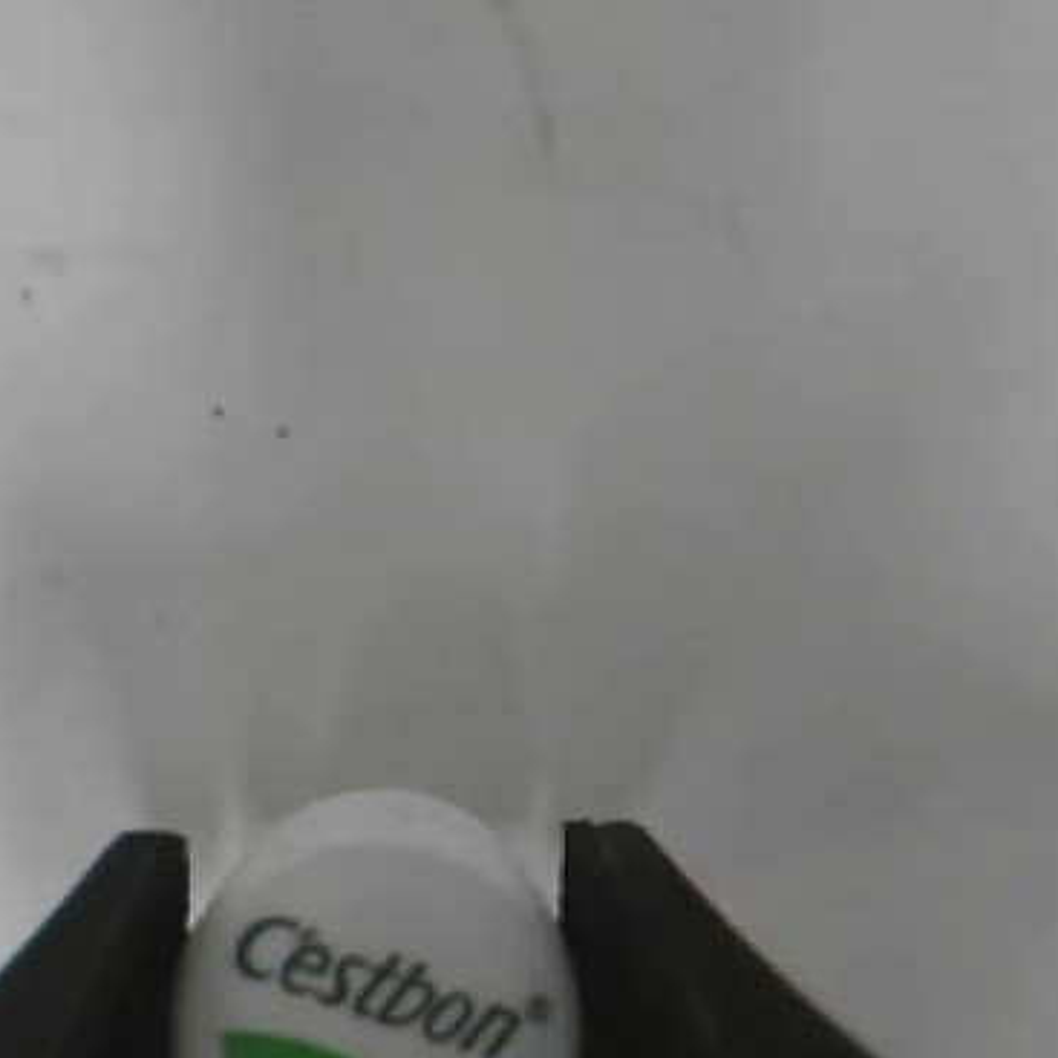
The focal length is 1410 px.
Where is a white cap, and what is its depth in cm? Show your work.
Location: (373, 1016)
Edges: (177, 1016), (575, 1016)
Size in pixels = 575 - 177 = 398 px
Physical size ≈ 3.1 cm
Distance from the camera = focal length × physical size / size in pixels = 1410 × 3.1 / 398 = 11.0 cm
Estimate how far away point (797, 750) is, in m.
0.126
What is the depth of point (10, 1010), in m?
0.088
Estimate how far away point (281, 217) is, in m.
0.114
